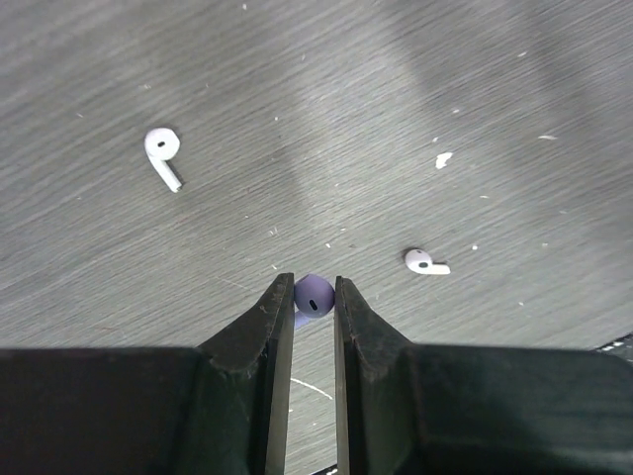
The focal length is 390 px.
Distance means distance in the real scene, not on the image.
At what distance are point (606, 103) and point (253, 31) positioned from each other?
20.3 cm

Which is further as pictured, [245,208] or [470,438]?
[245,208]

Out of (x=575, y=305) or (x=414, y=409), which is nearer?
(x=414, y=409)

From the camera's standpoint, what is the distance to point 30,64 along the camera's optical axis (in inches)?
7.06

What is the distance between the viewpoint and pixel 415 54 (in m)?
0.200

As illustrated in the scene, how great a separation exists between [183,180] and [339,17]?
0.115 m

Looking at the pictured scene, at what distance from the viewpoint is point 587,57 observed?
212 millimetres

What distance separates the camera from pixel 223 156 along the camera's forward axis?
0.206 meters

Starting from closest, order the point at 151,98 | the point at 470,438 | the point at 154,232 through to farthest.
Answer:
the point at 470,438 < the point at 151,98 < the point at 154,232

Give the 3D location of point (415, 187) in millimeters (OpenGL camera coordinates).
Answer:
(58, 30, -226)

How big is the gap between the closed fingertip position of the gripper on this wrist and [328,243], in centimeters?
8.4

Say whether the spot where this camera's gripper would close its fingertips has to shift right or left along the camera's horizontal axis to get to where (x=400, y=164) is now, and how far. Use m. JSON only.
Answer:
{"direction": "right", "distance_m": 0.049}

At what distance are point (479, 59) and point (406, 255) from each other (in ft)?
0.377

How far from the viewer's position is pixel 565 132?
0.741 ft

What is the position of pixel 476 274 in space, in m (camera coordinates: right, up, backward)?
(0.105, -0.023, -0.254)

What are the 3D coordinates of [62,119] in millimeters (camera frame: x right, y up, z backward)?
(-125, 59, -189)

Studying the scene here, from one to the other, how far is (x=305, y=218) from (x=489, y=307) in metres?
0.144

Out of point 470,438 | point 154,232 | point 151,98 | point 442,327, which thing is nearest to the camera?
point 470,438

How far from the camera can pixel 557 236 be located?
25.1 cm

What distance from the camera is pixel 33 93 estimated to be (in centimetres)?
18.3

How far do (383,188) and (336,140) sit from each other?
0.039 metres

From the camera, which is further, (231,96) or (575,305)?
(575,305)

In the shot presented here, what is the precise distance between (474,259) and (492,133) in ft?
0.260

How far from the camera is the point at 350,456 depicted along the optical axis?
0.247 ft

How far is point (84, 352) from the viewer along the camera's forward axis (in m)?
0.034

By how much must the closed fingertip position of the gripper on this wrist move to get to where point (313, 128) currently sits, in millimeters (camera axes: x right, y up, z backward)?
(0, 76, -57)

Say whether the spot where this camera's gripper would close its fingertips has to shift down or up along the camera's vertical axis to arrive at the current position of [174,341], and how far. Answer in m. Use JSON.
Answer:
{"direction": "down", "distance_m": 0.048}
